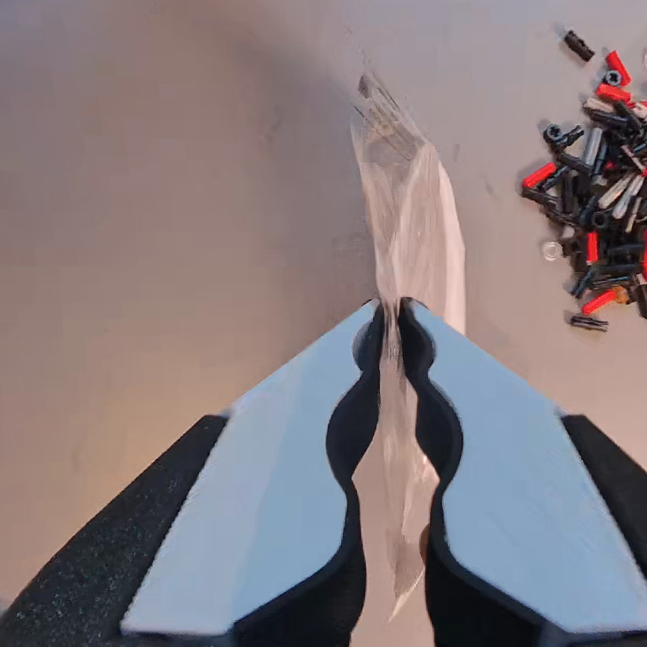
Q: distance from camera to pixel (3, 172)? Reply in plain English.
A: From the look of it, pixel (3, 172) is 0.245 m from the camera.
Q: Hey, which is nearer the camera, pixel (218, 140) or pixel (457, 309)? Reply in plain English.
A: Of pixel (218, 140) and pixel (457, 309), nearest the camera position is pixel (457, 309).
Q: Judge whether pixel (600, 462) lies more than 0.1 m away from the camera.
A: no
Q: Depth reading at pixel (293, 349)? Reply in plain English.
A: The camera sees pixel (293, 349) at a depth of 0.239 m.
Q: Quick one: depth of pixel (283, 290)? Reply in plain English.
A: The image puts pixel (283, 290) at a depth of 0.241 m.
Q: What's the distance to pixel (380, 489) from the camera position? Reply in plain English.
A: Pixel (380, 489) appears at a camera distance of 0.232 m.
